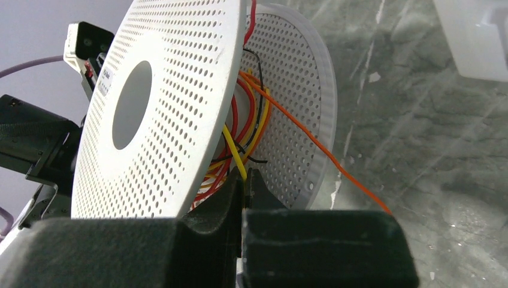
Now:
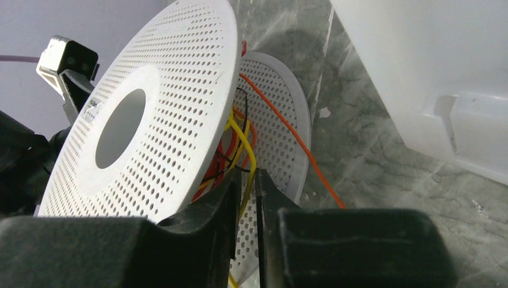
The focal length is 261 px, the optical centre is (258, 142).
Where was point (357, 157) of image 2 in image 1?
[406, 114]
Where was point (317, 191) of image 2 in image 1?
[362, 152]
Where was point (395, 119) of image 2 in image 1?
[451, 41]
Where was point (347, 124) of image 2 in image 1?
[397, 84]
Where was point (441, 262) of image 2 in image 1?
on the gripper
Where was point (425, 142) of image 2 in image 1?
[479, 61]
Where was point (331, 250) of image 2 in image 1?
on the gripper
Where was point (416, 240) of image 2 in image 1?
on the gripper
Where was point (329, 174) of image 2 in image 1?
[376, 134]
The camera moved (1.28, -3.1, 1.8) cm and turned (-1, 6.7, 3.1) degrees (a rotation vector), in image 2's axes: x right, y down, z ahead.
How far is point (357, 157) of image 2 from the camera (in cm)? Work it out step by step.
Same point in image 1: (406, 114)
Lens distortion: small
Without the rotation = (406, 114) rotated by (1, -6.7, -3.1) degrees = (367, 104)
Parallax in y = 104 - 157 = -53 px
Pixels from centre = 104 - 142 = -38 px
Depth = (focal length × move down - pixels from centre × move ahead) / parallax = (261 × (-3.1) - (-38) × 1.8) / (-53) = (-809.1 - (-68.4)) / (-53) = -740.7 / (-53) = 14.0 cm
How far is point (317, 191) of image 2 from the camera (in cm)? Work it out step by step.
Same point in image 1: (362, 152)
Lens distortion: small
Without the rotation = (362, 152) rotated by (1, -6.7, -3.1) degrees = (328, 143)
Parallax in y = 143 - 191 = -48 px
Pixels from centre = 143 - 142 = 1 px
Depth = (focal length × move down - pixels from centre × move ahead) / parallax = (261 × (-3.1) - 1 × 1.8) / (-48) = (-809.1 - 1.8) / (-48) = -810.9 / (-48) = 16.9 cm
